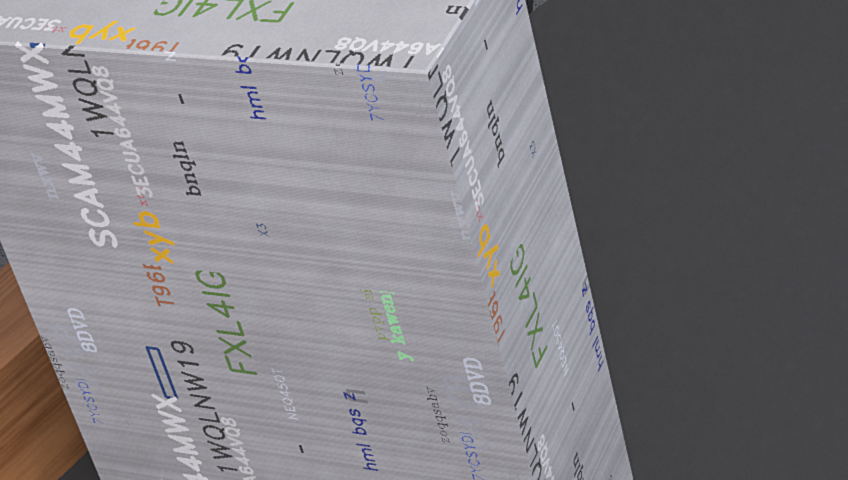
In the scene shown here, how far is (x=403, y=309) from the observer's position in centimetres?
63.6

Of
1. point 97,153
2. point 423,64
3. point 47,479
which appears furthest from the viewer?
point 47,479

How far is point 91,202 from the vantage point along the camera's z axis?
65.8 centimetres

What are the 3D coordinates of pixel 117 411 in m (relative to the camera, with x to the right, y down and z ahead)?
(-0.093, 0.052, 0.718)

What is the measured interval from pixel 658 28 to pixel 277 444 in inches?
12.64

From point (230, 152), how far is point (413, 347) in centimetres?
7.4

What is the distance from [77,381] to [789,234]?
10.43 inches

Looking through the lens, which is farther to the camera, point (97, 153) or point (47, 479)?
point (47, 479)

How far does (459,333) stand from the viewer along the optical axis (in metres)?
0.633

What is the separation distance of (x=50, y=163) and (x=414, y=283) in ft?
0.358

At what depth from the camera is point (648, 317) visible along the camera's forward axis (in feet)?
2.673

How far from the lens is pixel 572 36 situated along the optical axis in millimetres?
958

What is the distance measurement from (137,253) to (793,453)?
224 millimetres

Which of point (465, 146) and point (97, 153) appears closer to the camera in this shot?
point (465, 146)

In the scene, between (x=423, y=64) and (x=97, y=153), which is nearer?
(x=423, y=64)

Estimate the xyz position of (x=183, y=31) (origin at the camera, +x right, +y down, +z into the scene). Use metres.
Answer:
(-0.062, -0.054, 0.614)

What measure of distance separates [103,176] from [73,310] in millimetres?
61

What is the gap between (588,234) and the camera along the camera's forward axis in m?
0.857

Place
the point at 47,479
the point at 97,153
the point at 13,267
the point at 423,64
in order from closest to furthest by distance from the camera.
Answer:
the point at 423,64 < the point at 97,153 < the point at 13,267 < the point at 47,479

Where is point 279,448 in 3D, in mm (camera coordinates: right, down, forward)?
(-43, 62, 698)

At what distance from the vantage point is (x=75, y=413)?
727 mm

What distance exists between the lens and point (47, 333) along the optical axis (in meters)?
0.706

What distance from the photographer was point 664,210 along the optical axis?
0.858 metres
